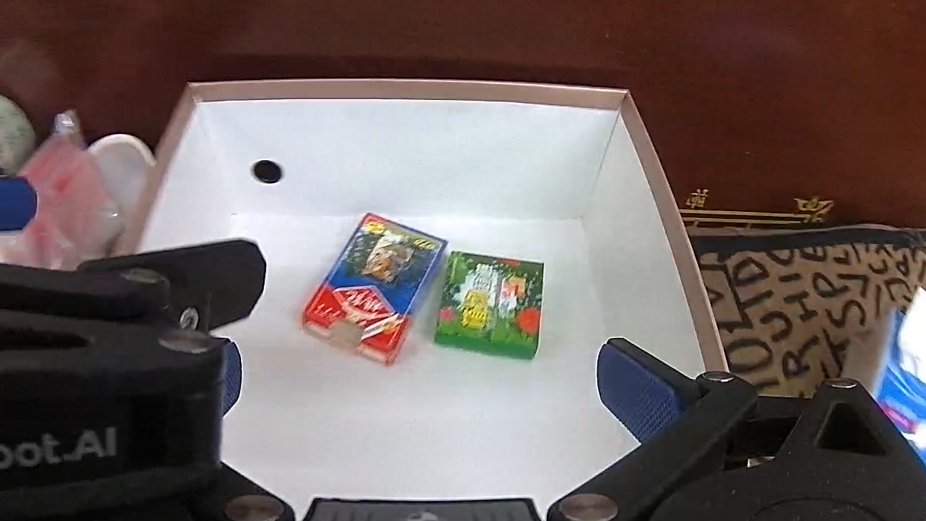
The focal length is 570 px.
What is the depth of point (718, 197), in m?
0.394
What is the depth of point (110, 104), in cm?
34.2
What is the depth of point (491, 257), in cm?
35.8
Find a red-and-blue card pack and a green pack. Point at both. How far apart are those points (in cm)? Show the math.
Red-and-blue card pack: pixel (375, 287), depth ≈ 34.5 cm
Green pack: pixel (489, 303), depth ≈ 33.5 cm
Gap across the image ≈ 6.9 cm
Depth gap = 34.5 - 33.5 = 1.0 cm
Distance = sqrt(gap across the image^2 + depth gap^2) = sqrt(6.9^2 + 1.0^2) = 7.0 cm
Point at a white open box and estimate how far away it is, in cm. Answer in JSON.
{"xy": [406, 89], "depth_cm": 32.0}
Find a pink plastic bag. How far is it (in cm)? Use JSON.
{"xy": [63, 186], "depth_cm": 30.6}
